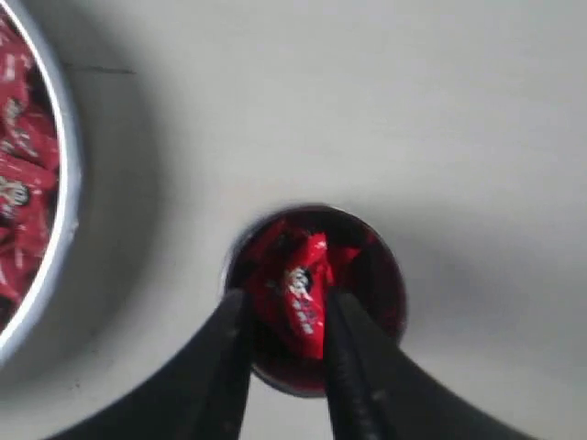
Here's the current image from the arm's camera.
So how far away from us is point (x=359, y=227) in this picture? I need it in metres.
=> About 0.165 metres from the camera.
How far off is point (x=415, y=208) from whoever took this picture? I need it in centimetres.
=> 24.1 centimetres or so.
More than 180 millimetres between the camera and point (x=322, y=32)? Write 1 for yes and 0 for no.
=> 1
